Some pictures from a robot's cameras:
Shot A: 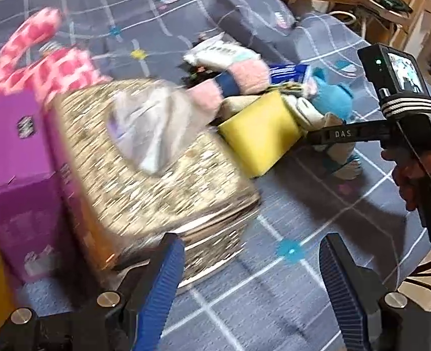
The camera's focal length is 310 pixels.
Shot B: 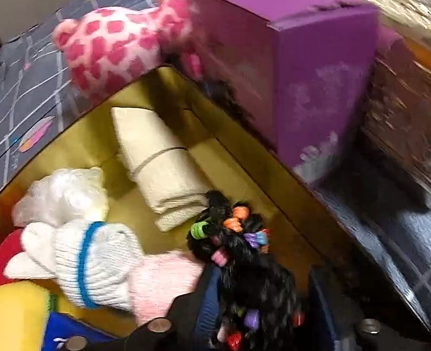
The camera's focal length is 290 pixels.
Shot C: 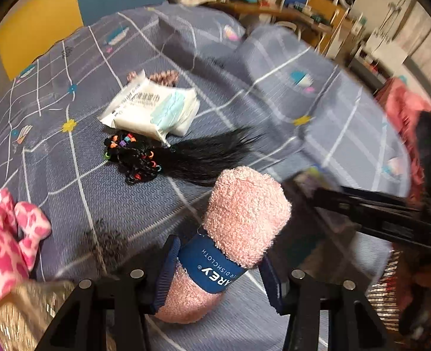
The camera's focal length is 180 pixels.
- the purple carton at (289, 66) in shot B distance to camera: 9.6 cm
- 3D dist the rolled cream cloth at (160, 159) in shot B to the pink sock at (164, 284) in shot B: 8.1 cm
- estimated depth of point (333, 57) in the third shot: 148.5 cm
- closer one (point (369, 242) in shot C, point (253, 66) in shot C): point (369, 242) in shot C
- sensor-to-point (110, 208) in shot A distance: 17.2 cm
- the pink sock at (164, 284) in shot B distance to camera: 12.9 cm
